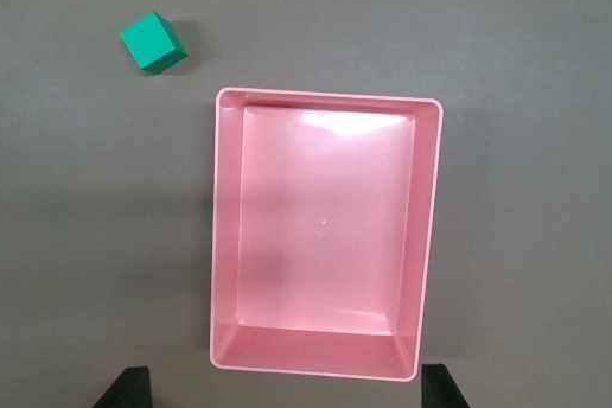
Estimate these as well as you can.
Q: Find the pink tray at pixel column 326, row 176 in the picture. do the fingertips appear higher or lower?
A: The fingertips are lower in the picture.
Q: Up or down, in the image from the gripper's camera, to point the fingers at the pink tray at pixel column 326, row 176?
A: Up, in its own frame.
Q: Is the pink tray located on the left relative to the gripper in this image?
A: no
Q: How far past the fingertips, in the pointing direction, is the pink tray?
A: Looks like 0.446 m.
